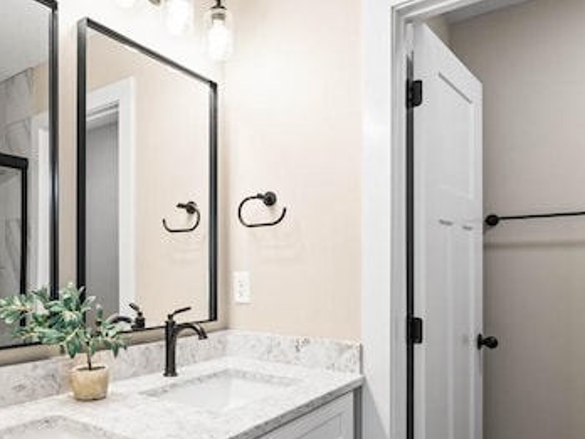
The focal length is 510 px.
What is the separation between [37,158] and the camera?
50.9 inches

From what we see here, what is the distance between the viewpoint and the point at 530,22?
2.55 meters

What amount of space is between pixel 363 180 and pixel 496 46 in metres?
1.32

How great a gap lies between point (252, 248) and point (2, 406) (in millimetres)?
1059

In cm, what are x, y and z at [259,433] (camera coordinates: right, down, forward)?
(-8, 48, 110)

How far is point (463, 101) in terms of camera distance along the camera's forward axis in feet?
7.06

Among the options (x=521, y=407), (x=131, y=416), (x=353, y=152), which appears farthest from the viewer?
(x=521, y=407)

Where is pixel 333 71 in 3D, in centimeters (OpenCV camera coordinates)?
(12, -49, 182)

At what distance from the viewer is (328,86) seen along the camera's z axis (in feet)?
5.98

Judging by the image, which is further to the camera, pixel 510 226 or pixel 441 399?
pixel 510 226

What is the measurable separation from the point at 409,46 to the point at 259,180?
0.66 metres

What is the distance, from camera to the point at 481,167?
95.2 inches

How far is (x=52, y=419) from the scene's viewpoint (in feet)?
3.48

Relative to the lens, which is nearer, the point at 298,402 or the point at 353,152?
the point at 298,402

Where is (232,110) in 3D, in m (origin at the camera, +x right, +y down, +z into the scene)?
(-0.25, -0.43, 2.04)

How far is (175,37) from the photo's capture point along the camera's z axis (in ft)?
6.00

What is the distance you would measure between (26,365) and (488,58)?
7.88ft

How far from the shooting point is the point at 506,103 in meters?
2.57

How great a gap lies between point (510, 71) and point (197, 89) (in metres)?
1.48

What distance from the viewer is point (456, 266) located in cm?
203

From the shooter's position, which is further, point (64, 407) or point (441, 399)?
point (441, 399)

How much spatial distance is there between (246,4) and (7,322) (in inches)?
59.1

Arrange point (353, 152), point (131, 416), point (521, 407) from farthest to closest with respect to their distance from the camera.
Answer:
point (521, 407), point (353, 152), point (131, 416)
